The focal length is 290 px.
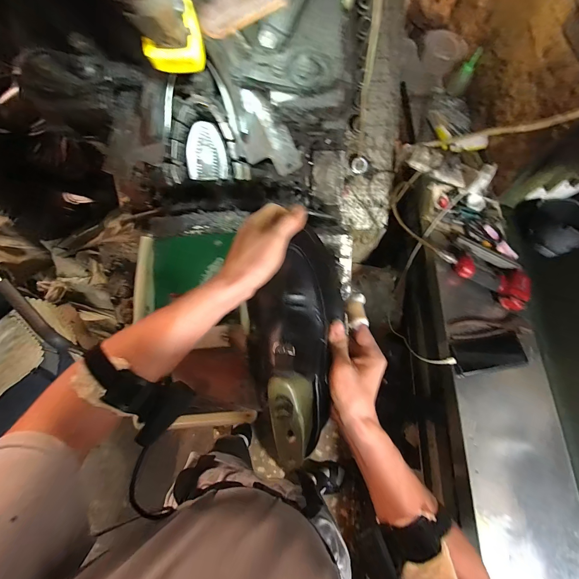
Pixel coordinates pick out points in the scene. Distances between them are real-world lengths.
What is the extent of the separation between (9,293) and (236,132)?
3.676 ft

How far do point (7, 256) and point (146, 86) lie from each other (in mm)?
2452

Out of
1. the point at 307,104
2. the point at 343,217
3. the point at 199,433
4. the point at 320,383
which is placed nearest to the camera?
the point at 320,383

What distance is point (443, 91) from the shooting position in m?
1.03

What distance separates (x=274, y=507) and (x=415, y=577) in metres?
0.20

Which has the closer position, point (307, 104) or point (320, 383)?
point (320, 383)

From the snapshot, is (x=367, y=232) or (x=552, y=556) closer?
(x=552, y=556)

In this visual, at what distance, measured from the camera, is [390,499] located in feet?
1.13

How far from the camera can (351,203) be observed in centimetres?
102.4

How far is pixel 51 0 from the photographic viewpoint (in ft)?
1.22

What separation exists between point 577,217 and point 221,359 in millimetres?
1191

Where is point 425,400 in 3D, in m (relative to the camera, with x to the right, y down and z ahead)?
(0.571, 0.464, 1.228)

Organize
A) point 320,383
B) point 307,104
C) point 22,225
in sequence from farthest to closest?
1. point 22,225
2. point 307,104
3. point 320,383

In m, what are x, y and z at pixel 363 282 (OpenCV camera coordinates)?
(0.333, -0.032, 1.318)

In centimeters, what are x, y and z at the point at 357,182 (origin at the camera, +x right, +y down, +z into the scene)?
(23.6, -36.9, 101.2)

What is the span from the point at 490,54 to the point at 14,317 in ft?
6.54

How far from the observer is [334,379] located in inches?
14.55

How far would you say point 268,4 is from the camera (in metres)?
0.24

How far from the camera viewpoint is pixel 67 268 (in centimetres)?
169.6

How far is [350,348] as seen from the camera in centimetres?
39.9

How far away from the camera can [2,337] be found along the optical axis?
47.39 inches

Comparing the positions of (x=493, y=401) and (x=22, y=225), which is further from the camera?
(x=22, y=225)

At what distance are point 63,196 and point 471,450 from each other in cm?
206.4
